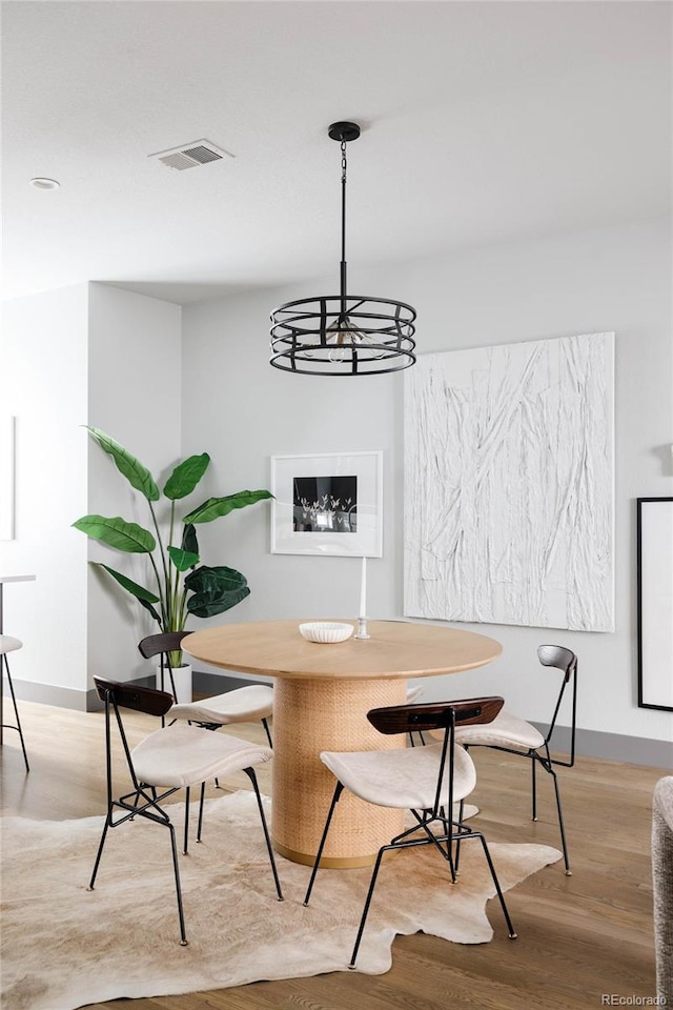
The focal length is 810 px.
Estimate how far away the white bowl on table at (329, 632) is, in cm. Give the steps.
Endpoints: (299, 632), (354, 632)
Actual size ~ 21.1 cm
Apparent size = 354 - 299 = 55 px
Depth = focal length * actual size / apparent size = 810 * 21.1 / 55 = 310.7 cm
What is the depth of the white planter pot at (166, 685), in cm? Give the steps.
Endpoints: (183, 664), (183, 704)
Actual size ~ 26.6 cm
Apparent size = 704 - 664 = 40 px
Depth = focal length * actual size / apparent size = 810 * 26.6 / 40 = 538.6 cm
